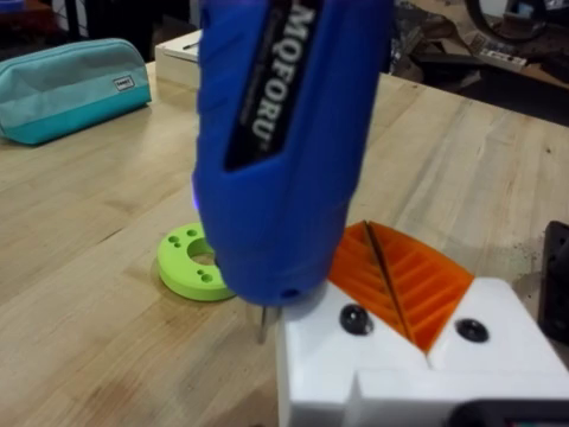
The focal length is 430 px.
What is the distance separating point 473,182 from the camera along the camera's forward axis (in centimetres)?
60.5

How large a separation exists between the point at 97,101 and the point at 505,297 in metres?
0.566

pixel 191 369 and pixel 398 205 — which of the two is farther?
pixel 398 205

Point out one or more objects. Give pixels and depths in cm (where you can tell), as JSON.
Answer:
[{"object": "screwdriver", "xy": [283, 141], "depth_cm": 8.7}, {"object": "lime ring", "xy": [187, 261]}]

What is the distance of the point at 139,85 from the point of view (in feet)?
2.030

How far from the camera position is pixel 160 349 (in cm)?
32.0

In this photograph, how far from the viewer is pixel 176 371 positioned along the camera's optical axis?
0.308 metres

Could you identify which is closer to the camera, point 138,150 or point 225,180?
point 225,180

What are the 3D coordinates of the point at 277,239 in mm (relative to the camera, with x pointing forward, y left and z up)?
(95, 2, -6)

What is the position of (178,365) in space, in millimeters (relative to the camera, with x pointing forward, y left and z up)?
(312, 78, -112)

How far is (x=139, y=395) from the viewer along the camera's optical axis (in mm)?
289

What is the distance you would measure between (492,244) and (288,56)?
47.6 centimetres

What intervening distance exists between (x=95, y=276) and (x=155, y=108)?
356 mm

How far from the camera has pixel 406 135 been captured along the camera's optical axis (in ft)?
2.286

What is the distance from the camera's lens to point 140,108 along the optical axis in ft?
2.088

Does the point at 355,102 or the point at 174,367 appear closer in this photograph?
the point at 355,102

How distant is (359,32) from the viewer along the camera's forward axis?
0.081 meters

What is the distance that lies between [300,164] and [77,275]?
33.7 cm
